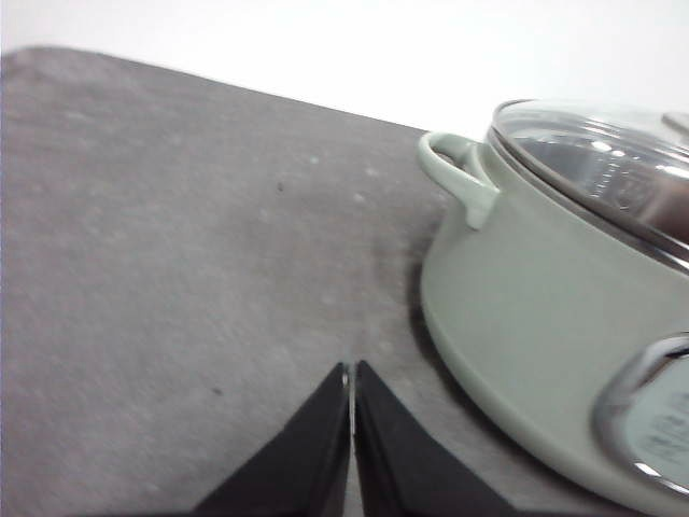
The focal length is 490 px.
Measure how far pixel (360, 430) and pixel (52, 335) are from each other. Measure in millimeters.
225

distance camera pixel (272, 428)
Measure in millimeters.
246

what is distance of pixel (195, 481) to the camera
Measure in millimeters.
214

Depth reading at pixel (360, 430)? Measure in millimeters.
105

